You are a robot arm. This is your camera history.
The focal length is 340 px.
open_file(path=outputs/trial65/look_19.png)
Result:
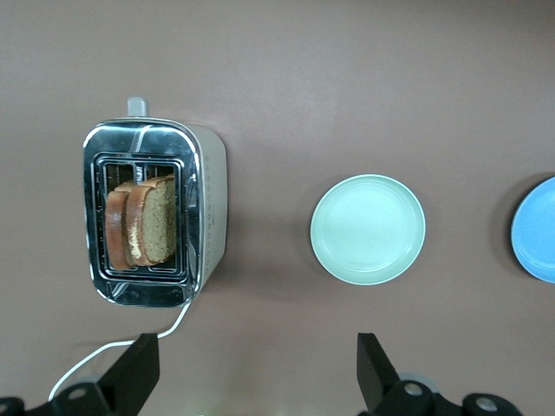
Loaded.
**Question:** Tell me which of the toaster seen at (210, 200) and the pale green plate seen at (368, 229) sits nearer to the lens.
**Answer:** the toaster

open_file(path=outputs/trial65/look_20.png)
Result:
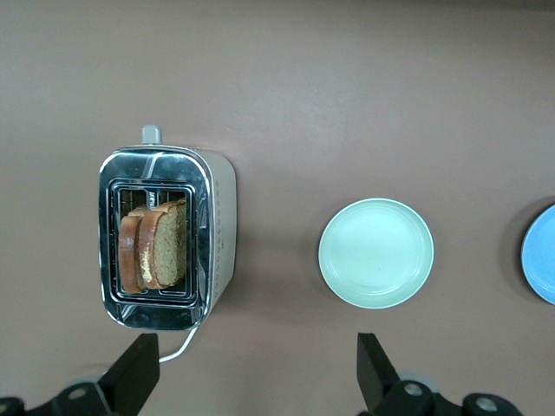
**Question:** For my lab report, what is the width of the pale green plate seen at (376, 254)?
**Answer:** 20.0 centimetres

